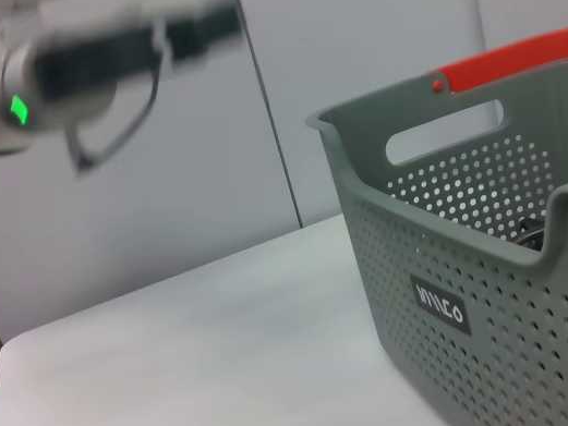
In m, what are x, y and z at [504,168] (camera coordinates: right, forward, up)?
(0.190, 0.565, 0.039)

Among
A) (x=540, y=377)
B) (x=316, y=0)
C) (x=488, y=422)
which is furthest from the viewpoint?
(x=316, y=0)

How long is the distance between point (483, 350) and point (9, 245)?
25.58 inches

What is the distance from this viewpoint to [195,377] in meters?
0.588

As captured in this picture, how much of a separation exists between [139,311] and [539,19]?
1.924 feet

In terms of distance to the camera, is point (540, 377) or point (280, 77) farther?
point (280, 77)

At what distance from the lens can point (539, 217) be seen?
580mm

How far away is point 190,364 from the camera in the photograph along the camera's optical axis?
2.008 feet

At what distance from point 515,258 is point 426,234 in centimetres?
7.8

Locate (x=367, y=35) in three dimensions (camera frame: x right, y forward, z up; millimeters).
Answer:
(107, 835, 226)

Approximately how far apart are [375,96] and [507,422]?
270 millimetres

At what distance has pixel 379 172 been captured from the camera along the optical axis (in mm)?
529

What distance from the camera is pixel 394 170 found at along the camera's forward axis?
0.534 meters

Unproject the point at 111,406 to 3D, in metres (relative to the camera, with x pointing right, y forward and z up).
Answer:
(-0.149, 0.583, -0.168)

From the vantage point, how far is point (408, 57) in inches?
33.68

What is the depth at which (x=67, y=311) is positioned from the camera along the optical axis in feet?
2.805

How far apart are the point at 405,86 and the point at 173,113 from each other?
366 millimetres

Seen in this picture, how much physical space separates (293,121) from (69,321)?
1.198 ft

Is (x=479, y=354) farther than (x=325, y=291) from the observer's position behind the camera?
No

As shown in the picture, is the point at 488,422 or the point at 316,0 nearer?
the point at 488,422

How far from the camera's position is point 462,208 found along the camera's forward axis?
0.563 meters

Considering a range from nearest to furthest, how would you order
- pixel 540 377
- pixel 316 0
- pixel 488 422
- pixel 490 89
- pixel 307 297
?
pixel 540 377, pixel 488 422, pixel 490 89, pixel 307 297, pixel 316 0

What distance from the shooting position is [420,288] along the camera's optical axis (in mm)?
384
